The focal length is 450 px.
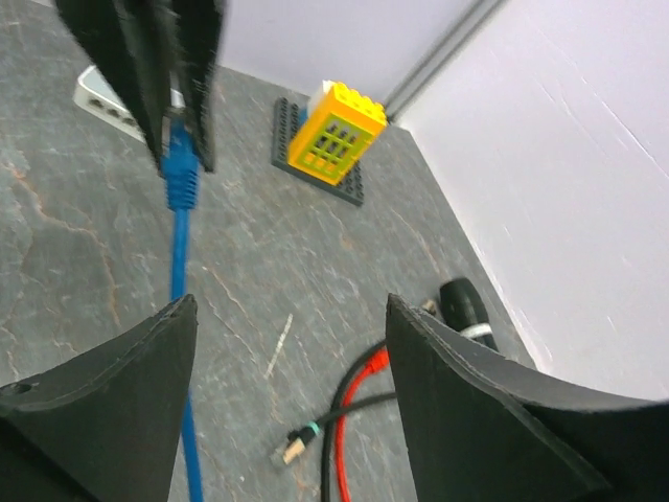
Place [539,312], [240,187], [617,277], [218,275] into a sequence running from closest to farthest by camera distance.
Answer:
[218,275]
[240,187]
[617,277]
[539,312]

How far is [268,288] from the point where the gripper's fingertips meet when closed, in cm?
25.7

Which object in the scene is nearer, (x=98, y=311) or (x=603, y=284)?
(x=98, y=311)

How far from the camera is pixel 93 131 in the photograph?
1.238 feet

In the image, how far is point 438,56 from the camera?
73.8 cm

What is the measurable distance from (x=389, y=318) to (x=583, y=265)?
53.3 centimetres

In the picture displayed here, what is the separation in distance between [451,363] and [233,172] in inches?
15.90

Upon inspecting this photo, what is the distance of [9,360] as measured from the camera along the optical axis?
0.25m

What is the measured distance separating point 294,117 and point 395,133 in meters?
0.24

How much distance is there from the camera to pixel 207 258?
0.38 metres

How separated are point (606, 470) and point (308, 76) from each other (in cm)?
70.7

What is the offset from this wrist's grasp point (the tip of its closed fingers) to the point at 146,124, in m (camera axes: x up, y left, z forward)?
(0.067, 0.059, 0.023)

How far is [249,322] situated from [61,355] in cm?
14.3

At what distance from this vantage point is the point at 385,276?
0.52 meters

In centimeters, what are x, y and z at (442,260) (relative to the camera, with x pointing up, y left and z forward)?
(-1.3, -14.2, 61.5)

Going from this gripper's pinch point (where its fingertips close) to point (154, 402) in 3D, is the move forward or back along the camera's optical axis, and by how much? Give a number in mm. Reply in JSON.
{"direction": "back", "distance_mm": 49}

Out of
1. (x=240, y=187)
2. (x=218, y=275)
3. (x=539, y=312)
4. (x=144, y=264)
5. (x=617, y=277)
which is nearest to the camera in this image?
(x=144, y=264)

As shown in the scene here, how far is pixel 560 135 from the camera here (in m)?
0.62

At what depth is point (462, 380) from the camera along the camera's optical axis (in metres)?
0.08

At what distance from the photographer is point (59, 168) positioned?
1.100 ft

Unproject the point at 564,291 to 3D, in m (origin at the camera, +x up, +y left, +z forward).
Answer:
(-0.052, -0.294, 0.605)

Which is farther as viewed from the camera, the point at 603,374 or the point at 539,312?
the point at 539,312

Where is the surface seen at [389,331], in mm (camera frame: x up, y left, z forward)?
(-25, -17, 144)

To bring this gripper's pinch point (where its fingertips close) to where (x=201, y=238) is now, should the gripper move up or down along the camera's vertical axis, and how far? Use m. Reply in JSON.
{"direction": "up", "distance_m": 0.028}

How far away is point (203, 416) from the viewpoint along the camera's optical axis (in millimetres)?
301

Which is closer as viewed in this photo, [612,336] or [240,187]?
[240,187]

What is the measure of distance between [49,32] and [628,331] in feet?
2.29
